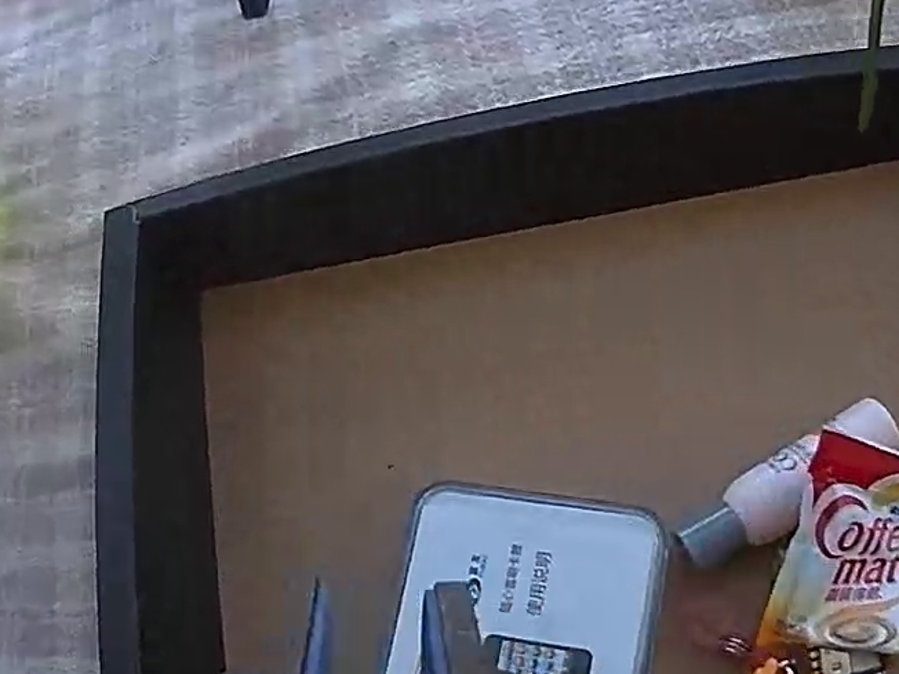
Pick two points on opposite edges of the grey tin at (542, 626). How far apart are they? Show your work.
Physical span ≈ 6.6 cm
Opposite edges: (397, 606), (654, 643)
Span in pixels = √((654 - 397)² + (643 - 606)²) = 260 px
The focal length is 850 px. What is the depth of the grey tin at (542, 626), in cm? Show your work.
Depth = focal length · physical span / span in pixels = 850 · 6.6 / 260 = 21.6 cm
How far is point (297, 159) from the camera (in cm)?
25.2
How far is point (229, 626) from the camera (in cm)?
24.9
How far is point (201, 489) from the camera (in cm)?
26.2
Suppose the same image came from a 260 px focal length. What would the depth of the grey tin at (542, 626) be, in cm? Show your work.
Depth = focal length · physical span / span in pixels = 260 · 6.6 / 260 = 6.6 cm
